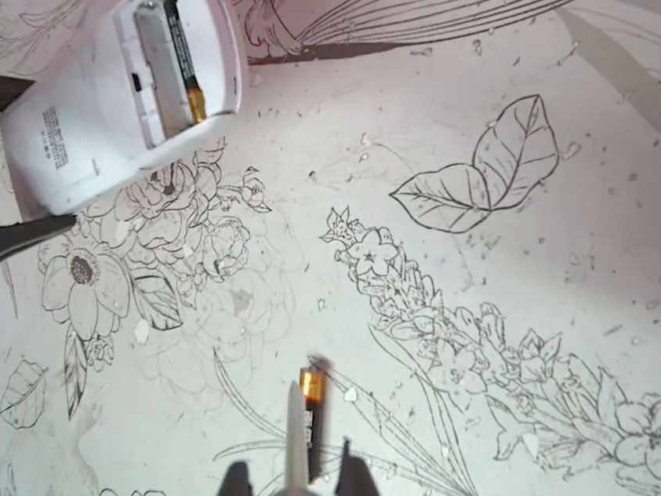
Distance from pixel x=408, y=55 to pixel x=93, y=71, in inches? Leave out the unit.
5.1
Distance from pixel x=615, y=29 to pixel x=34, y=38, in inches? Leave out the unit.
14.9
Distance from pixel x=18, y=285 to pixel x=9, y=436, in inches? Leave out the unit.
3.6
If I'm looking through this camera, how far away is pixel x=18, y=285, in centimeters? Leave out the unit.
35.7
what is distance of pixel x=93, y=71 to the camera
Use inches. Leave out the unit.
7.6
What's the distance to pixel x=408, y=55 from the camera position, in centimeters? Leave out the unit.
22.2
